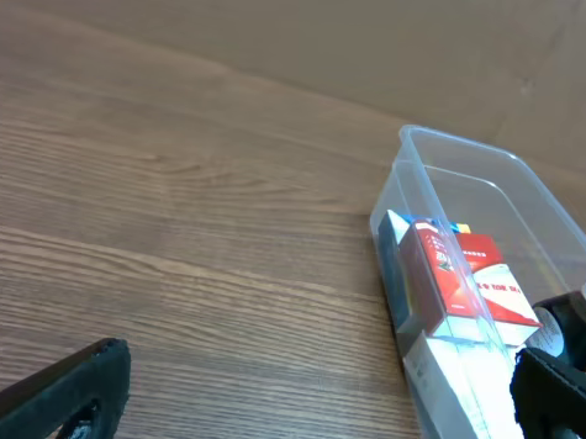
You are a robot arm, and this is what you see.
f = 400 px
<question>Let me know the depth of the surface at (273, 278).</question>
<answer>0.307 m</answer>
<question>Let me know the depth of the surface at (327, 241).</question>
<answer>0.354 m</answer>
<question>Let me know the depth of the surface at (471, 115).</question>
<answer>0.613 m</answer>
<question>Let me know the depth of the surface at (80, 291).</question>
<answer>0.258 m</answer>
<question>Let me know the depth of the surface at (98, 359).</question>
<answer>0.085 m</answer>
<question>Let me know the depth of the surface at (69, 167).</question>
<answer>0.336 m</answer>
